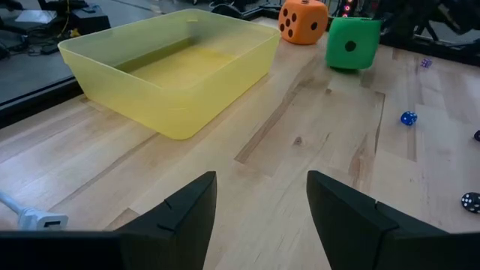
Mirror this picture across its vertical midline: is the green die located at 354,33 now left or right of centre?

left

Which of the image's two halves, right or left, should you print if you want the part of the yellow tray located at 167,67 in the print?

left

